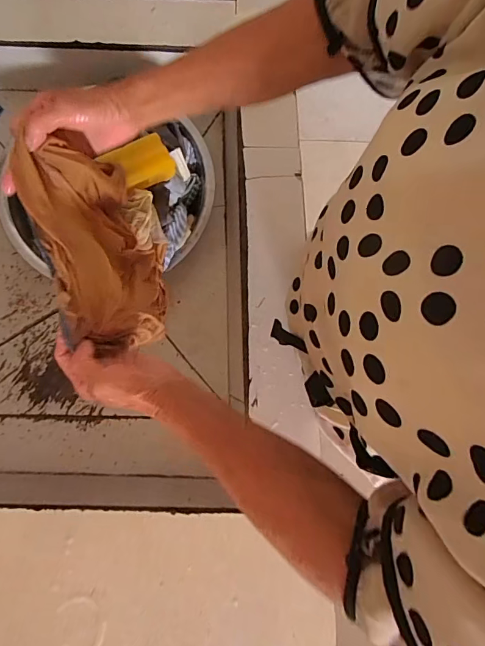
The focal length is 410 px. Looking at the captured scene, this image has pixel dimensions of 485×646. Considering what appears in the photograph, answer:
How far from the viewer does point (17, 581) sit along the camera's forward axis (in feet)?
1.741

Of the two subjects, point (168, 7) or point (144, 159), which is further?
point (168, 7)

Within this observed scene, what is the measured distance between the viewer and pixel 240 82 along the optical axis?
1.085 feet

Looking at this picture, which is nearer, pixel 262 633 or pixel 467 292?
pixel 467 292

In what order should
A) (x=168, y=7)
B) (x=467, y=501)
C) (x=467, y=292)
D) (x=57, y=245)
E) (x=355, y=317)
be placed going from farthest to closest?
(x=168, y=7), (x=57, y=245), (x=355, y=317), (x=467, y=501), (x=467, y=292)

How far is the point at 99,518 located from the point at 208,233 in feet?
1.529

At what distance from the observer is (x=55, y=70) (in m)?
0.619

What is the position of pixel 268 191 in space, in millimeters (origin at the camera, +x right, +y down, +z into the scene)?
(37, -209, 607)

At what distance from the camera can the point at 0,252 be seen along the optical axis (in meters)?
0.655

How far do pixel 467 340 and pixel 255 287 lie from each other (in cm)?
41.9

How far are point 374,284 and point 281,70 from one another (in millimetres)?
213

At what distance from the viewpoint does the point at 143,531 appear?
54.4 centimetres

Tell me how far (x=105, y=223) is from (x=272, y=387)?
31.7cm

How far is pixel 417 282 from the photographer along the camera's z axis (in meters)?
0.216

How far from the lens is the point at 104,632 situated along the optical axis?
0.540 metres

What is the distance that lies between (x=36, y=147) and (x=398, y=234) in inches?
12.42

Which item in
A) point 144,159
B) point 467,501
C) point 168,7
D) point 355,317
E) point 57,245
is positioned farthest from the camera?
point 168,7

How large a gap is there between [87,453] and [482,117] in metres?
0.661

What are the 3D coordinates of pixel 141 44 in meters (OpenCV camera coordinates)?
(-0.167, -0.464, 0.579)

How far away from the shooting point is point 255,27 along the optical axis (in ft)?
1.005

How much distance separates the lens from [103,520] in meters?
0.535

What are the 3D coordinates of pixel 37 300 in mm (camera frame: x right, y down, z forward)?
(-359, -44, 668)

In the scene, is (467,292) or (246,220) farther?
(246,220)
